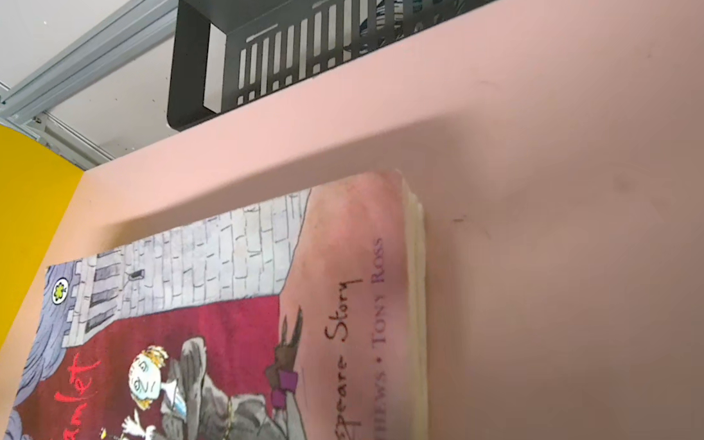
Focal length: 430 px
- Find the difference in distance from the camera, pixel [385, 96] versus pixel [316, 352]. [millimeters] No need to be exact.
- 58 millimetres.
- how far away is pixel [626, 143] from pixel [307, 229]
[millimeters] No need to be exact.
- 90 millimetres.
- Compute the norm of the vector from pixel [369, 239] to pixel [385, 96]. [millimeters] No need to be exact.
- 73 millimetres.
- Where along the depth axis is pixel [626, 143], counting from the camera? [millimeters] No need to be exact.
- 120 millimetres.
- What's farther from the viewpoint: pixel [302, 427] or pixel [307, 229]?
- Pixel [307, 229].
